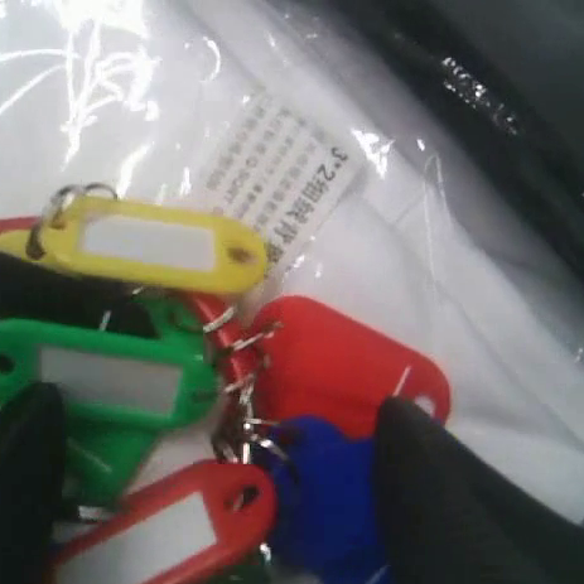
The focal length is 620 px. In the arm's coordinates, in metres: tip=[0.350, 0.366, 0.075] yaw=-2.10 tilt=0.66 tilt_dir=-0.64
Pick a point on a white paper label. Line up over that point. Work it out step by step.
White paper label: at (179, 532)
Spot straight below the gripper: (219, 438)
Error right in the picture ≈ -0.008 m
Error up in the picture ≈ -0.016 m
Picture right, in the arm's axes = (cos(yaw), sin(yaw)) = (cos(-2.10), sin(-2.10)) = (-0.505, -0.863)
Picture up, in the arm's axes = (-sin(yaw), cos(yaw)) = (0.863, -0.505)
Move = error right · picture right + error up · picture up = -0.008 · (-0.505, -0.863) + (-0.016) · (0.863, -0.505) = (-0.010, 0.015) m
New position = tip + move = (0.350, 0.366) + (-0.010, 0.015) = (0.340, 0.381) m
Distance to move = √((-0.010)² + 0.015²) = 0.018 m
Lined up before the move (within 0.02 m)? 0.018 < 0.02, so yes
